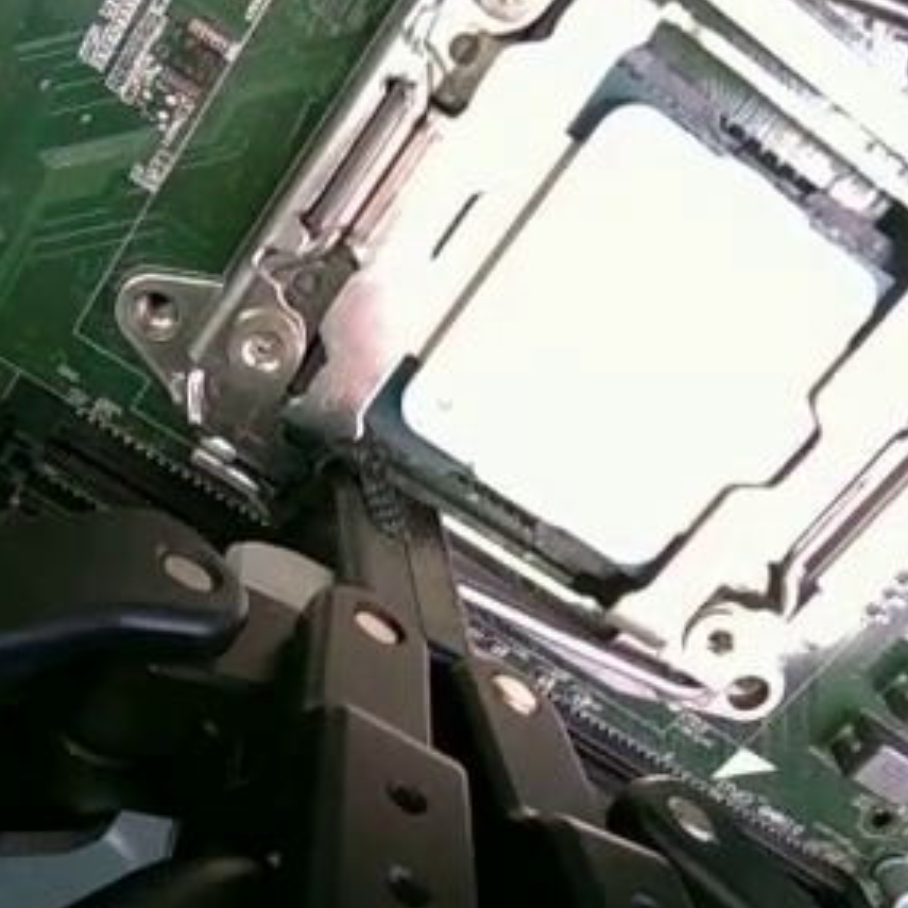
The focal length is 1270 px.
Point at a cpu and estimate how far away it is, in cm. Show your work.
Pixel: (648, 345)
Opposite edges: (527, 506), (773, 189)
Size in pixels = sqrt((773 - 527)^2 + (506 - 189)^2) = 401 px
Actual size ≈ 4.3 cm
Depth = focal length * actual size / size in pixels = 1270 * 4.3 / 401 = 13.6 cm
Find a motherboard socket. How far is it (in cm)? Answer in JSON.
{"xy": [307, 215], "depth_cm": 14.0}
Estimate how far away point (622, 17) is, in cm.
12.8
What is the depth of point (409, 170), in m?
0.136
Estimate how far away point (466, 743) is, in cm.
11.8
